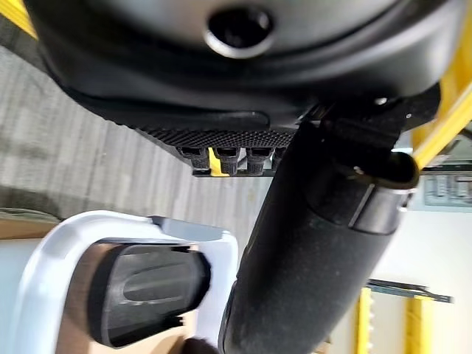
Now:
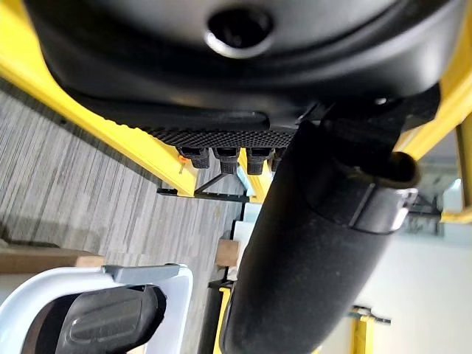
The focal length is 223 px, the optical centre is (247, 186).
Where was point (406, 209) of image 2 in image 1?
on the gripper
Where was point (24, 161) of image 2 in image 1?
[68, 141]
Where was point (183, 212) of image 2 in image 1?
[218, 195]
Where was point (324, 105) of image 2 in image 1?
on the gripper
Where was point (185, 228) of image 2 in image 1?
[221, 211]
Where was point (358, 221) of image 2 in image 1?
on the gripper
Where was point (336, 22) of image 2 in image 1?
on the gripper
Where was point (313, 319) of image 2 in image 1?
on the gripper
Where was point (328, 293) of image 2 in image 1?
on the gripper
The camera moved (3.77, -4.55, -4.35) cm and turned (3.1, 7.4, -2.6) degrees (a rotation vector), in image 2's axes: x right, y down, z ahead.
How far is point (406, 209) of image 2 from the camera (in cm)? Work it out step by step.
Match in image 1: it moves with the camera, so can't triangulate
Depth by eye: about 5.9 cm
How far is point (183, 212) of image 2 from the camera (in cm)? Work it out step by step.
Match in image 1: (218, 195)
Lens distortion: small
Corrected for the turn = (218, 195) rotated by (-3.1, -7.4, 2.6) degrees = (187, 205)
Parallax in y = 205 - 212 = -7 px, too small to triangulate
Depth by eye: about 144.5 cm
